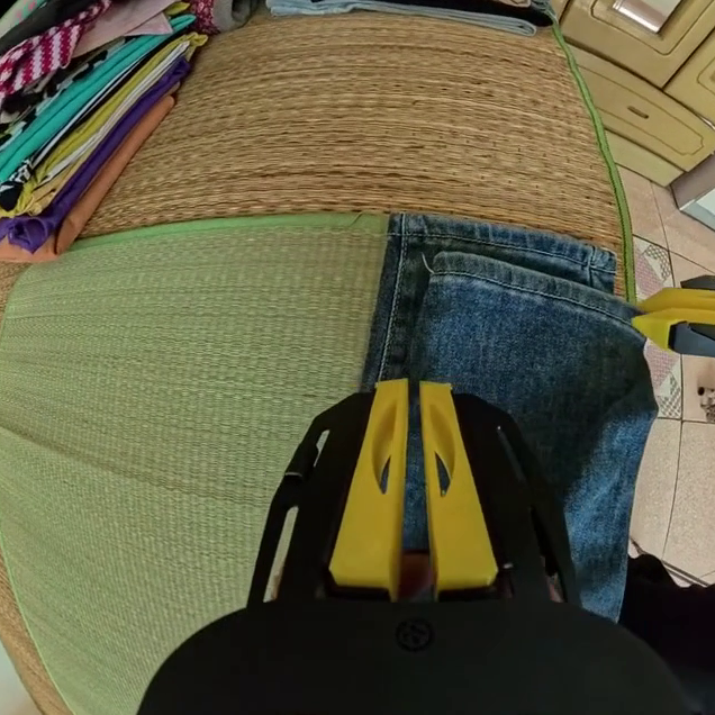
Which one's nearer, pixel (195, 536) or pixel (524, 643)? Pixel (524, 643).
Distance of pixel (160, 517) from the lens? Approximately 269 mm.
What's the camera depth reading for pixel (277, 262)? Somewhere near 300 mm.
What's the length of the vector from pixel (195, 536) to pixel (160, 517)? I'd say 46 mm.
